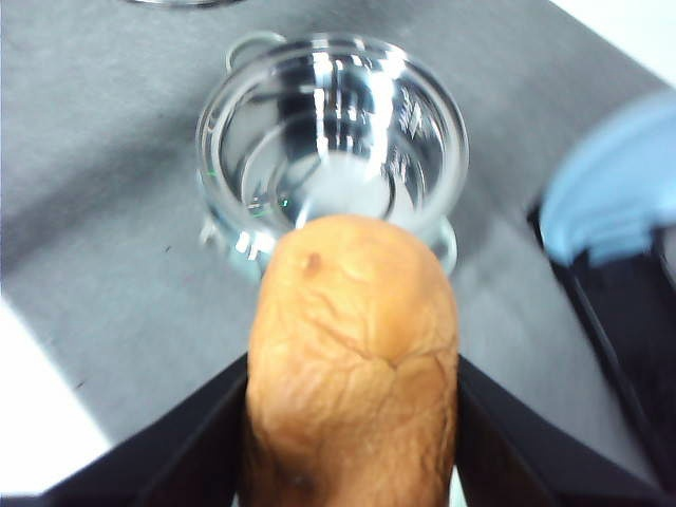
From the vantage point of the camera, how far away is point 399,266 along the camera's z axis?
0.106 meters

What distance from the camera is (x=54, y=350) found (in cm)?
47.6

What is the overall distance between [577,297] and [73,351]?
0.515 m

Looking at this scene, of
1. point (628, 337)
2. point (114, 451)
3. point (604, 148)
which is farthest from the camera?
point (628, 337)

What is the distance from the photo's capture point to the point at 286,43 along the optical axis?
17.91 inches

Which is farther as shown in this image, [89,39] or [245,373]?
[89,39]

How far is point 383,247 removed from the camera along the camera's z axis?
0.110 meters

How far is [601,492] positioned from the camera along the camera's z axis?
6.6 centimetres

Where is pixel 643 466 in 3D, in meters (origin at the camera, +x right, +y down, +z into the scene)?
(0.281, 0.203, 0.454)

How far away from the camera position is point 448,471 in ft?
0.313

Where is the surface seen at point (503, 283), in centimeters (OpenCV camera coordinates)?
(16.9, 3.4, 51.9)

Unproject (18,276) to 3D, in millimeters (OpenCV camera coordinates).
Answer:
(-345, 25, 503)

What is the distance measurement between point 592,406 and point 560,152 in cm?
29.6

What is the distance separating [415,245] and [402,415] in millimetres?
41

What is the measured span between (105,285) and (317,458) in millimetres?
480

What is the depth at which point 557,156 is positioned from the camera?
582 millimetres

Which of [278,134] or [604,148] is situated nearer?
[604,148]

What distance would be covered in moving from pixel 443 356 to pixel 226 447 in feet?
0.154

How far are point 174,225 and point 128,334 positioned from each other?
125 mm

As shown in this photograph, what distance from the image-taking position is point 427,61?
0.631 meters

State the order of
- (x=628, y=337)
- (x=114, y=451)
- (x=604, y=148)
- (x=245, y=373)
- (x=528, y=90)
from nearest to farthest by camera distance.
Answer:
(x=114, y=451) → (x=245, y=373) → (x=604, y=148) → (x=628, y=337) → (x=528, y=90)

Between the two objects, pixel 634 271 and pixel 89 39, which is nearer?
pixel 634 271

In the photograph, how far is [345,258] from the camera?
0.107 meters
